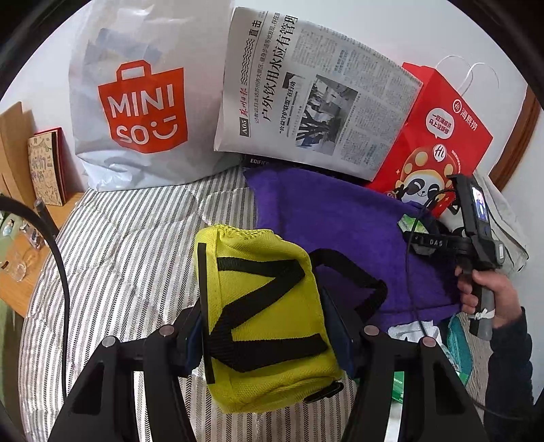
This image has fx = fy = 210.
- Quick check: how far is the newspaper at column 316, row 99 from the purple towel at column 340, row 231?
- 7.0 inches
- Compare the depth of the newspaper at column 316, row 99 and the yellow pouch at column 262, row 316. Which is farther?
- The newspaper
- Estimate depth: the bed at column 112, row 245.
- 7.0 inches
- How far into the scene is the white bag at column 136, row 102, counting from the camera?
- 5.0 inches
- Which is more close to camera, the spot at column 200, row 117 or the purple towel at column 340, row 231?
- The spot at column 200, row 117
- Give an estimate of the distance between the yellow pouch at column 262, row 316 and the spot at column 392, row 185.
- 13.2 inches
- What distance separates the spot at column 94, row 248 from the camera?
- 6.6 inches
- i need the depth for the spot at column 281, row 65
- 7.3 inches
